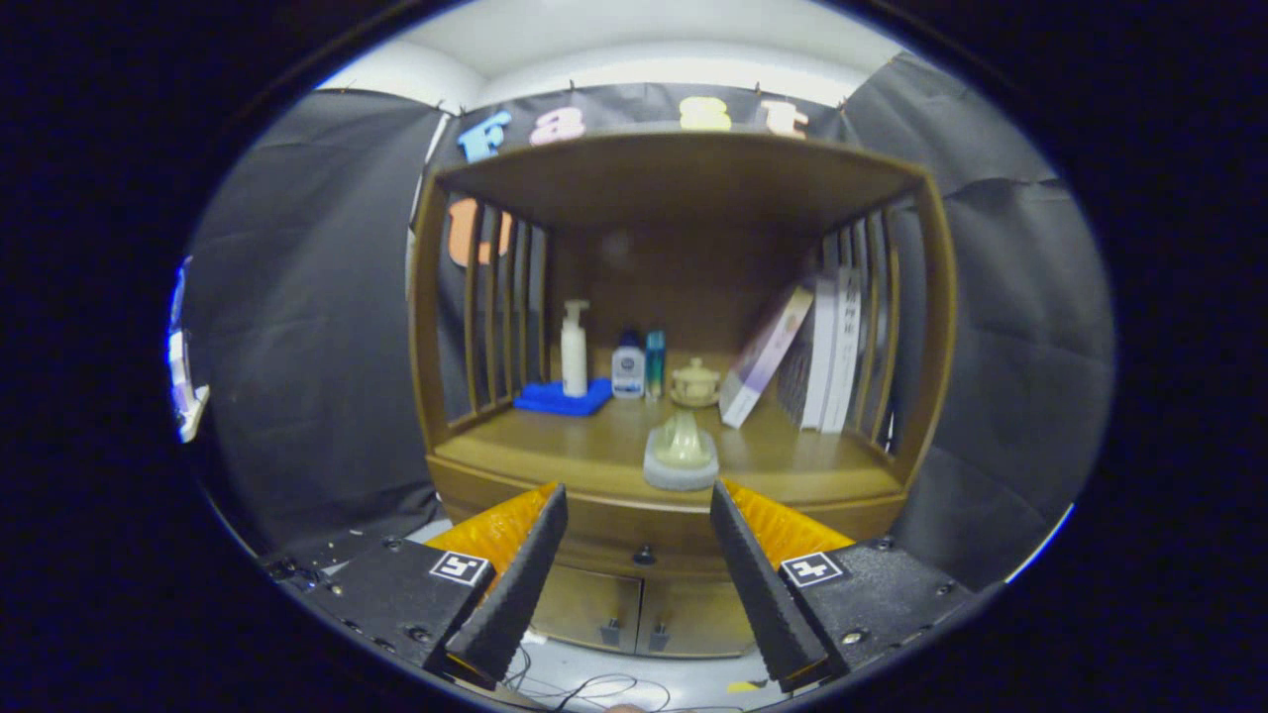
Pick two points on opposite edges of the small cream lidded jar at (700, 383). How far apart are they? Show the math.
Actual size ≈ 8.3 cm
Edges: (671, 380), (719, 385)
Size in the image = sqrt((719 - 671)^2 + (385 - 380)^2) = 48 px
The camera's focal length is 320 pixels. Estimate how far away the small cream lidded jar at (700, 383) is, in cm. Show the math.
Depth = focal length * actual size / size in the image = 320 * 8.3 / 48 = 55.3 cm
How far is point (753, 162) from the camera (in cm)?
26.0
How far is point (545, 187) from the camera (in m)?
0.35
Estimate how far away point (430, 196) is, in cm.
26.5
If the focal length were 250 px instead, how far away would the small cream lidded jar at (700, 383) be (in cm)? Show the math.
Depth = focal length * actual size / size in the image = 250 * 8.3 / 48 = 43.2 cm
